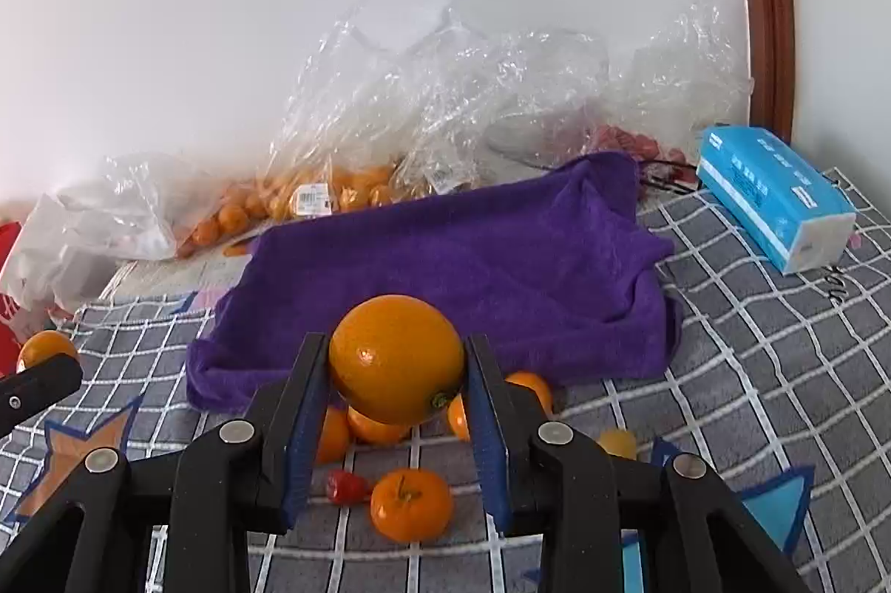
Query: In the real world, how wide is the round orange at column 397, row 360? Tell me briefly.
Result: 3.3 centimeters
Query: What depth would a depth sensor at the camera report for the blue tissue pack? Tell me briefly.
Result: It's roughly 25.3 centimeters from the lens.
